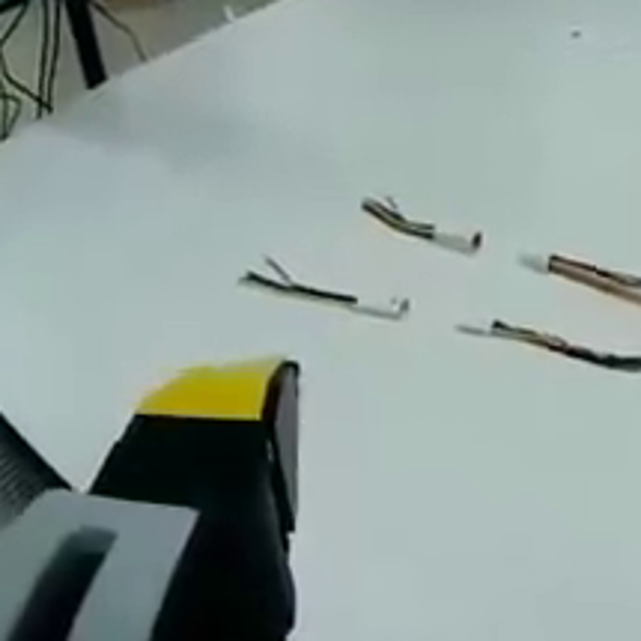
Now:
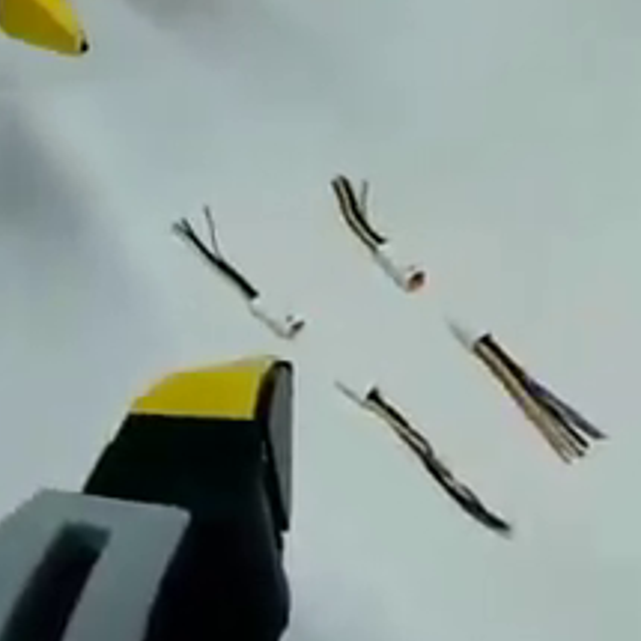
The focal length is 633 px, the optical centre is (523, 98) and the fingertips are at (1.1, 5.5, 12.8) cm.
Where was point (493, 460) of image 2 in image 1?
[609, 330]
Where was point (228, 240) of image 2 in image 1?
[297, 272]
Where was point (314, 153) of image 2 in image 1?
[327, 194]
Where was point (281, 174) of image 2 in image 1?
[311, 216]
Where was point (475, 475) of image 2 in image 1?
[603, 343]
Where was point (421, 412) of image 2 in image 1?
[537, 321]
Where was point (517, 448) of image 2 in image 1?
[619, 318]
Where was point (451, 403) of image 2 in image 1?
[554, 307]
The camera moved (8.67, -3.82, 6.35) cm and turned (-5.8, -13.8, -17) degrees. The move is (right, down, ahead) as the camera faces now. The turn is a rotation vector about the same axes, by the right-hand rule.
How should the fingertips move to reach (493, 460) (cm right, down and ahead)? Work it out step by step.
Same point in image 1: (609, 330)
Lens distortion: noticeable, but triangulation still works here
Without the rotation = (609, 330) rotated by (5.8, 13.8, 17) degrees = (699, 308)
Shift in x = 699 - 493 = 206 px
Pixels from centre = 699 - 523 = 176 px
Depth = (focal length * move right - pixels from centre * move ahead) / shift = (633 * 8.67 - 176 * 6.35) / 206 = (5488.11 - 1117.6) / 206 = 4370.51 / 206 = 21.2 cm
Right of the camera ≈ -1.1 cm
Down from the camera ≈ 13.8 cm
From the fingertips = (right, down, depth) - fingertips = (-1.1, 13.8, 21.2) - (1.1, 5.5, 12.8) = (-2.2, 8.3, 8.4) cm
Is that point where the fingertips would close? no
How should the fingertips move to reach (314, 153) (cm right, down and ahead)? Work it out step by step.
Same point in image 1: (327, 194)
Lens distortion: small
Without the rotation = (327, 194) rotated by (5.8, 13.8, 17) degrees = (475, 91)
Shift in x = 475 - 314 = 161 px
Pixels from centre = 475 - 523 = -48 px
Depth = (focal length * move right - pixels from centre * move ahead) / shift = (633 * 8.67 - (-48) * 6.35) / 161 = (5488.11 - (-304.8)) / 161 = 5792.91 / 161 = 36.0 cm
Right of the camera ≈ -12.4 cm
Down from the camera ≈ 3.3 cm
From the fingertips = (right, down, depth) - fingertips = (-12.4, 3.3, 36.0) - (1.1, 5.5, 12.8) = (-13.5, -2.2, 23.2) cm
Is that point where the fingertips would close? no
